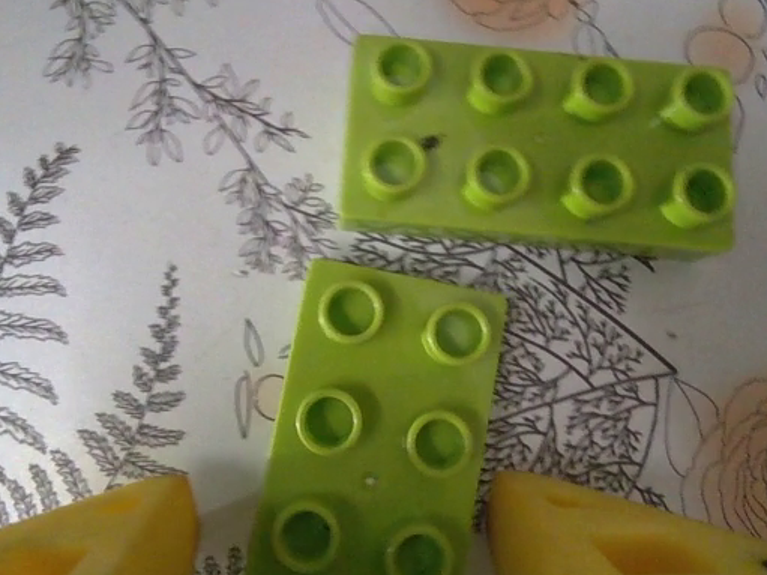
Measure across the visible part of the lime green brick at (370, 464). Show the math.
True span ≈ 3.1 cm
Edges: (271, 447), (478, 483)
Span in pixels = √((478 − 271)² + (483 − 447)²) = 210 px
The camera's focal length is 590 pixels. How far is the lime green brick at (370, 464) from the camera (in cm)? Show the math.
Depth = focal length × true span ÷ span in pixels = 590 × 3.1 ÷ 210 = 8.7 cm
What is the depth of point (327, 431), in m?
0.087
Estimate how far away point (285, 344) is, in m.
0.098
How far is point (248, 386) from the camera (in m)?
0.097
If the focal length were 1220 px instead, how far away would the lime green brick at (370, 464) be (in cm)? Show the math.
Depth = focal length × true span ÷ span in pixels = 1220 × 3.1 ÷ 210 = 18.0 cm
